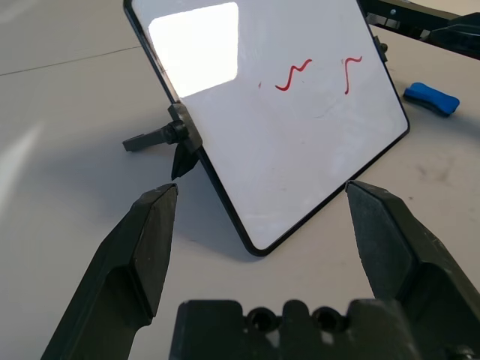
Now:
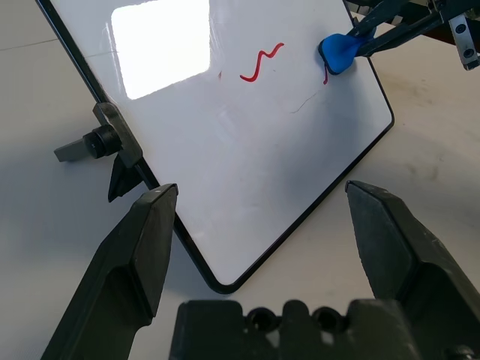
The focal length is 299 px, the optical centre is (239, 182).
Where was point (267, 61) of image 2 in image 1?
[297, 74]
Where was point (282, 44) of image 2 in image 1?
[310, 60]
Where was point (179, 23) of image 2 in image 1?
[230, 44]
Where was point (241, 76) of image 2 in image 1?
[276, 86]
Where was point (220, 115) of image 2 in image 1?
[259, 117]
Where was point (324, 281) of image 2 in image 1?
[339, 255]
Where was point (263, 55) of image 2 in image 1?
[294, 69]
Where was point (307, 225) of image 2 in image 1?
[326, 211]
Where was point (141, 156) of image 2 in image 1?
[201, 144]
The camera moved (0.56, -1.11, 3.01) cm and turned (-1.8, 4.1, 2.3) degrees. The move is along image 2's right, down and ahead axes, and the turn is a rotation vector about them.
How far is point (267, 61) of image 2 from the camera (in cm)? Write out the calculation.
In image 1: (297, 74)
Lens distortion: small
With the camera's turn undone = (297, 74) rotated by (1.8, -4.1, -2.3) degrees = (271, 63)
Parallax in x = 271 - 267 = 4 px, too small to triangulate
Depth by eye ~ 14.0 cm
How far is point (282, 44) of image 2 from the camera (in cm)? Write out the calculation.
In image 1: (310, 60)
Lens distortion: small
With the camera's turn undone = (310, 60) rotated by (1.8, -4.1, -2.3) degrees = (283, 48)
Parallax in y = 48 - 44 = 4 px, too small to triangulate
Depth by eye ~ 14.8 cm
